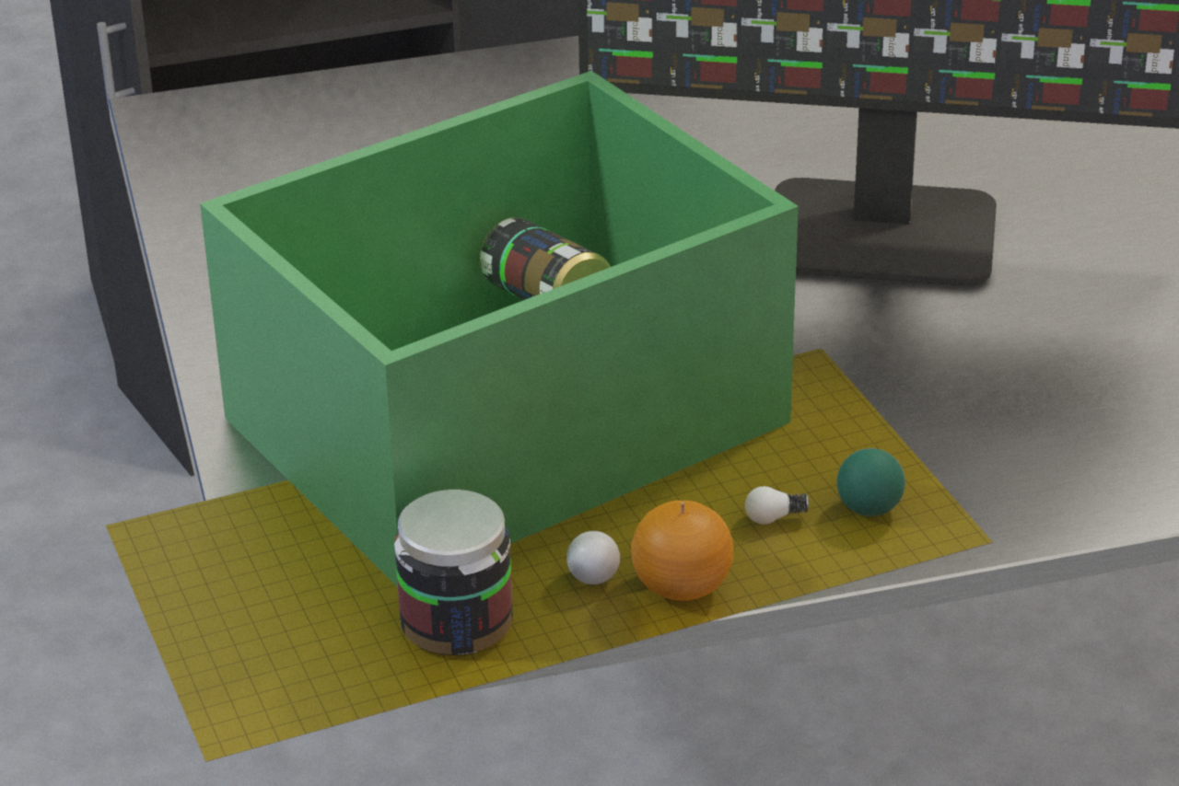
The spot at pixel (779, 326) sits 2.21 metres from the camera.
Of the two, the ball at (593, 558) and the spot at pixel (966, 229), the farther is the spot at pixel (966, 229).
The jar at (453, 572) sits 1.98 metres from the camera.
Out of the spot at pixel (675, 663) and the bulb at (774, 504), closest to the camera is the bulb at (774, 504).
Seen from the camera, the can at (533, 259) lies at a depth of 2.28 metres.
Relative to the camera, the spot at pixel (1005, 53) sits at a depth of 2.41 metres.
